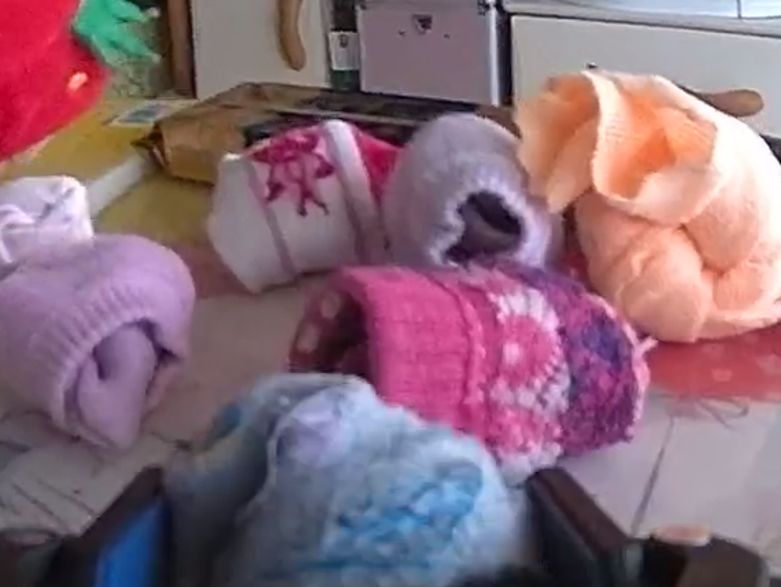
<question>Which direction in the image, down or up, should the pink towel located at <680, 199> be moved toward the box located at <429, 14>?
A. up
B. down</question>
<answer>A.</answer>
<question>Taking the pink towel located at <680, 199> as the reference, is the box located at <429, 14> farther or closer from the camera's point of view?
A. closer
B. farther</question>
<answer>B.</answer>
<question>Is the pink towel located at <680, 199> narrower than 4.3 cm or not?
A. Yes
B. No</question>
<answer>B.</answer>
